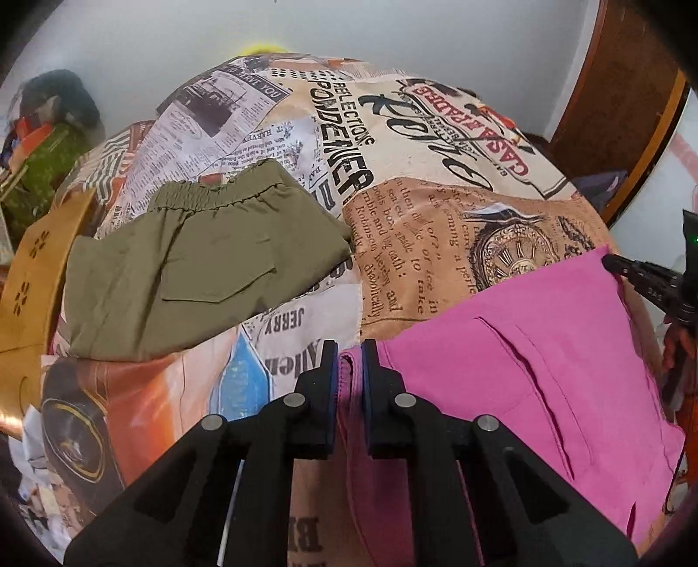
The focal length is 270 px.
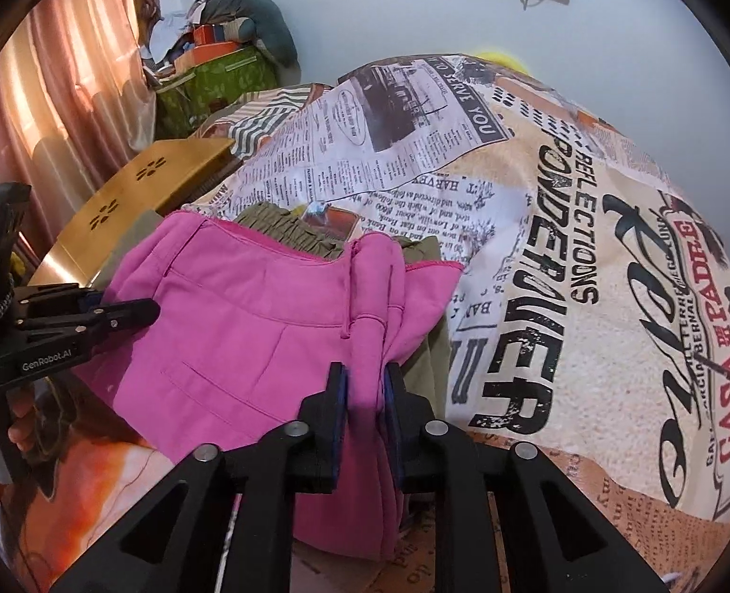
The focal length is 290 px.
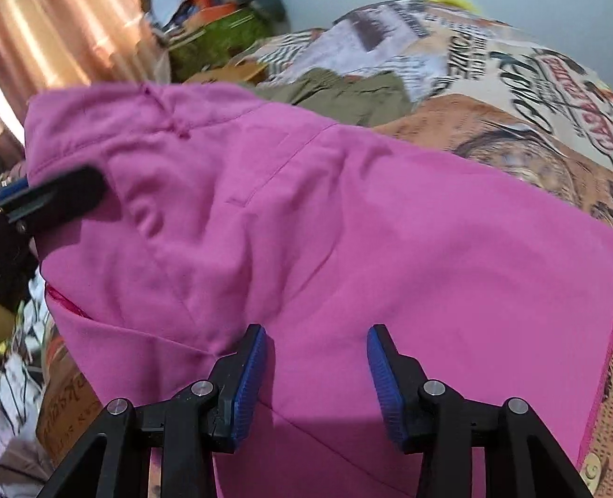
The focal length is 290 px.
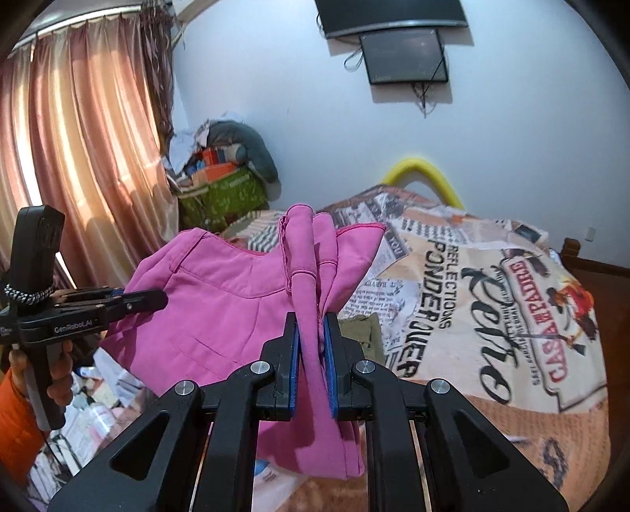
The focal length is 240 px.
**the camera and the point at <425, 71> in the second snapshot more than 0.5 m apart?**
no

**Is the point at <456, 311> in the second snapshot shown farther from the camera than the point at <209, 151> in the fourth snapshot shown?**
no

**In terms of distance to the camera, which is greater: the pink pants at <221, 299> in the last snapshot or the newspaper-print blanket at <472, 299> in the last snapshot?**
the newspaper-print blanket

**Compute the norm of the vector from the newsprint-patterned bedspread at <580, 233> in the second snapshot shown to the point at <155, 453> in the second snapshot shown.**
0.385 m

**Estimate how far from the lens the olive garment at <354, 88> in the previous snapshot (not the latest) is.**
0.406 m

